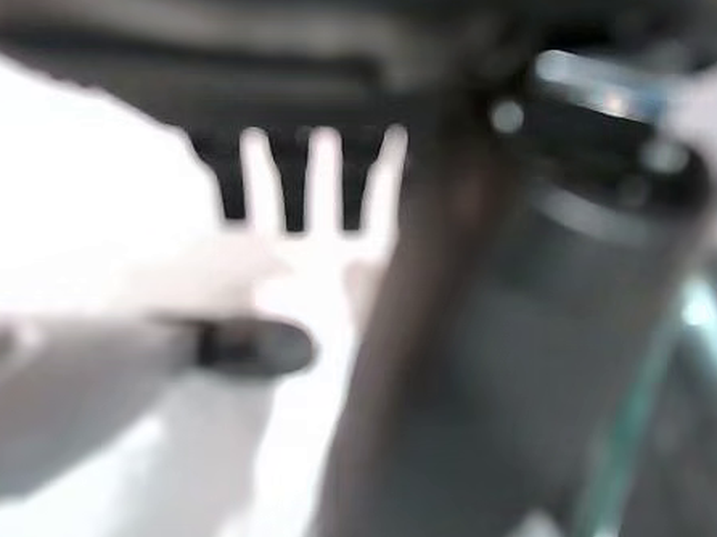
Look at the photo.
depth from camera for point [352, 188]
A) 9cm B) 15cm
B) 15cm
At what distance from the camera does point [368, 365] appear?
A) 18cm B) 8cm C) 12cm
B) 8cm
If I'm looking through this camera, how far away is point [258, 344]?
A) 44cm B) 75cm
A) 44cm
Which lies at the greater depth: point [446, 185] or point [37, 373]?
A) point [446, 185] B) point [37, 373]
B) point [37, 373]
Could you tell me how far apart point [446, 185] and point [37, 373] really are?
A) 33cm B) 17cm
B) 17cm
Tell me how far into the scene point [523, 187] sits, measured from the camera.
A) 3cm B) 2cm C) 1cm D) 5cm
D) 5cm
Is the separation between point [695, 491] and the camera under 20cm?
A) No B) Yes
B) Yes
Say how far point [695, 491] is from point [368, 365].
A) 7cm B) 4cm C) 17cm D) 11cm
D) 11cm
